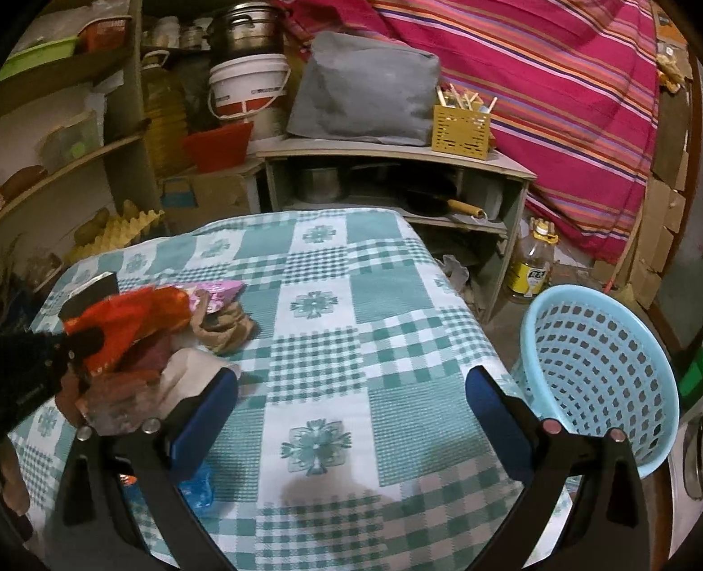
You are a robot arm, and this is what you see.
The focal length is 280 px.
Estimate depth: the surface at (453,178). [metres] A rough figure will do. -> approximately 0.84 m
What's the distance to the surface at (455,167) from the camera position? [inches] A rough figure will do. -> approximately 32 in
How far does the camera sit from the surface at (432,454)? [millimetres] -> approximately 158 mm
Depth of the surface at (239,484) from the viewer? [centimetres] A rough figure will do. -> approximately 14 cm
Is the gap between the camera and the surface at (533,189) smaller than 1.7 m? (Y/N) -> Y
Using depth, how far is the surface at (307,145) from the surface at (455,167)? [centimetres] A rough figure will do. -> approximately 48 cm
